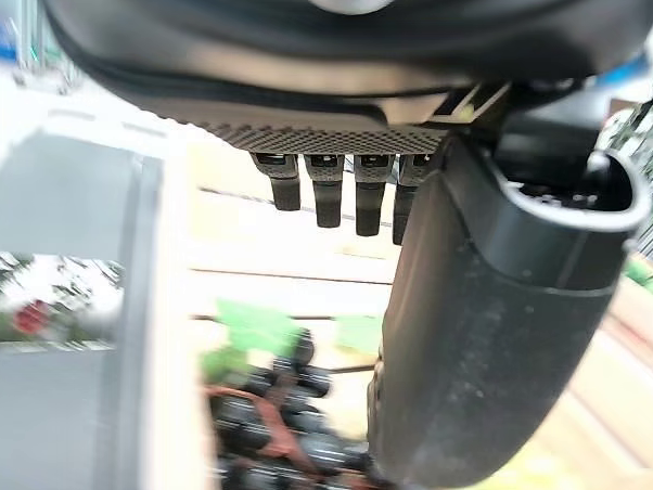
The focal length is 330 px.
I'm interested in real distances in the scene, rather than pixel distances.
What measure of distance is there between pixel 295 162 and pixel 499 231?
9.9 centimetres

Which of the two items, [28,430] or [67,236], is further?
[67,236]

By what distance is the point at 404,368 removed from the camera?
0.229ft

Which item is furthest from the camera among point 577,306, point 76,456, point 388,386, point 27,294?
point 27,294

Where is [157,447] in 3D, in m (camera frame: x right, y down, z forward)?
(-0.064, 0.077, 0.126)

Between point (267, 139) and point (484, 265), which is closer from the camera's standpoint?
point (484, 265)

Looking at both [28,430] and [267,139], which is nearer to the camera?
[267,139]

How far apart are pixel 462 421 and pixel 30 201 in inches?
19.42

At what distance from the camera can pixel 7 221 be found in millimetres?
350

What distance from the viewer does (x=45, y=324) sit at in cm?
26.9

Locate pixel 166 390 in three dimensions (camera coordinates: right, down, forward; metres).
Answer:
(-0.068, 0.063, 0.142)

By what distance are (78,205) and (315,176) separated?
397mm

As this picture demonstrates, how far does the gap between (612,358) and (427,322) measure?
0.34m

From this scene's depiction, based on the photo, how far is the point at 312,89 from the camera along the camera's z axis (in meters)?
0.05

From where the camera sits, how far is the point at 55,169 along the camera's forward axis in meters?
0.46

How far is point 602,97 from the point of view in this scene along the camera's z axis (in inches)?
1.83

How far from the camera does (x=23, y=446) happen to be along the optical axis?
0.20 meters

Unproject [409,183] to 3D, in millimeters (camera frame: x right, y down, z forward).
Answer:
(32, -24, 126)

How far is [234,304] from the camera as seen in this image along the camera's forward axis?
0.27 m

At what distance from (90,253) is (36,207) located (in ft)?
0.33

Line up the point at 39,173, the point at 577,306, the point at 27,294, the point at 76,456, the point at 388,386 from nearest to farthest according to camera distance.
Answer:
the point at 577,306
the point at 388,386
the point at 76,456
the point at 27,294
the point at 39,173

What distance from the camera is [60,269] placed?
0.32m

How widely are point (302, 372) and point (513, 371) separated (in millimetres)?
192
